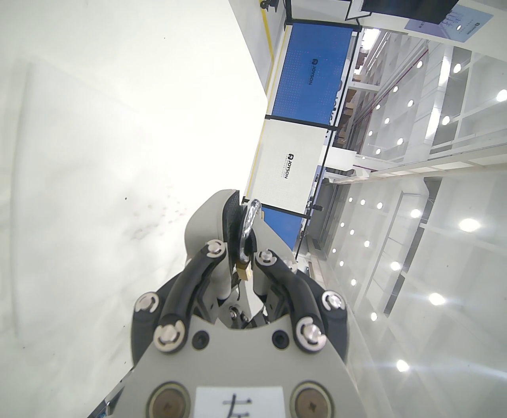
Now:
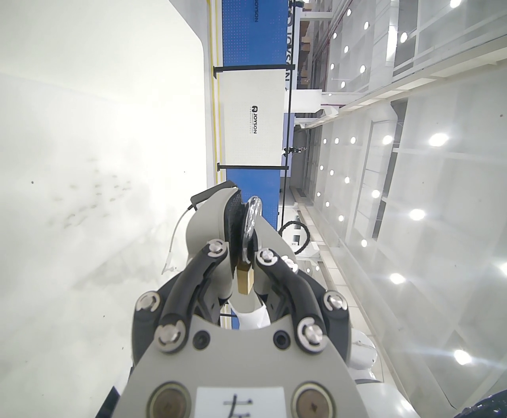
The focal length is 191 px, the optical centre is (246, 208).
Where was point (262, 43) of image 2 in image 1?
[310, 103]
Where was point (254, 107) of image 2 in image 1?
[290, 155]
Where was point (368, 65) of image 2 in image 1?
[407, 139]
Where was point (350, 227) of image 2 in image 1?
[361, 294]
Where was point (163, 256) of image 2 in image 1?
hidden
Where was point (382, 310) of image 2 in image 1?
[380, 398]
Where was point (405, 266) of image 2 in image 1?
[414, 353]
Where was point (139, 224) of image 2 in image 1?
[176, 247]
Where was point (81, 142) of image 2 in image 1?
[163, 173]
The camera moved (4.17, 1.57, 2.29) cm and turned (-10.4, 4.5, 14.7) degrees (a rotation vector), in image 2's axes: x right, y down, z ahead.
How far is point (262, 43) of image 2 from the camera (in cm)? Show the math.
In image 1: (310, 103)
Lens distortion: too large to triangulate
Depth by eye ≈ 226.6 cm
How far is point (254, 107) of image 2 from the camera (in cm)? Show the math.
In image 1: (290, 155)
Lens distortion: small
Corrected for the turn = (290, 155) rotated by (10.4, -4.5, -14.7) degrees = (257, 108)
Disparity in x = 257 − 254 = 3 px, too small to triangulate
Depth by eye ≈ 254.8 cm
